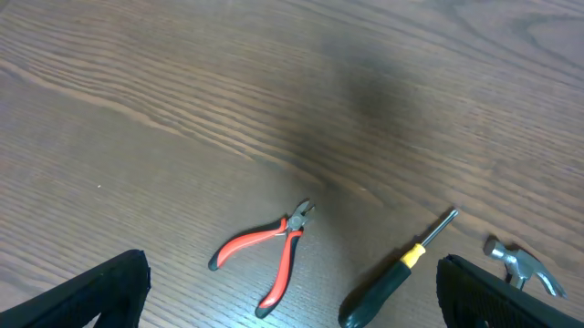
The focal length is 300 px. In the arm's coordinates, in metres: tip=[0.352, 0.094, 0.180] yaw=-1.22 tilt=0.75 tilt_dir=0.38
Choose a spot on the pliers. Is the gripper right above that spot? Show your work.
Pliers: at (288, 226)
Going straight down, the gripper lands at: (298, 258)
Gap right in the image ~ -0.009 m
Gap up in the image ~ 0.030 m
Image right, in the arm's axes = (cos(yaw), sin(yaw)) = (cos(-1.22), sin(-1.22)) = (0.344, -0.939)
Image up, in the arm's axes = (-sin(yaw), cos(yaw)) = (0.939, 0.344)
Move = gap right * image right + gap up * image up = -0.009 * (0.344, -0.939) + 0.030 * (0.939, 0.344) = (0.025, 0.019) m
Target = tip + move = (0.352, 0.094) + (0.025, 0.019) = (0.377, 0.113) m
Length of the move = sqrt(0.025**2 + 0.019**2) = 0.031 m
Lined up (within 0.02 m)? 0.031 >= 0.02, so no
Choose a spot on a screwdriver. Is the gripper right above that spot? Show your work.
Screwdriver: at (359, 311)
Going straight down, the gripper lands at: (298, 258)
Gap right in the image ~ 0.053 m
Gap up in the image ~ -0.042 m
Image right, in the arm's axes = (cos(yaw), sin(yaw)) = (cos(-1.22), sin(-1.22)) = (0.344, -0.939)
Image up, in the arm's axes = (-sin(yaw), cos(yaw)) = (0.939, 0.344)
Move = gap right * image right + gap up * image up = 0.053 * (0.344, -0.939) + (-0.042) * (0.939, 0.344) = (-0.021, -0.064) m
Target = tip + move = (0.352, 0.094) + (-0.021, -0.064) = (0.331, 0.030) m
Length of the move = sqrt((-0.021)**2 + (-0.064)**2) = 0.067 m
Lined up (within 0.02 m)? 0.067 >= 0.02, so no
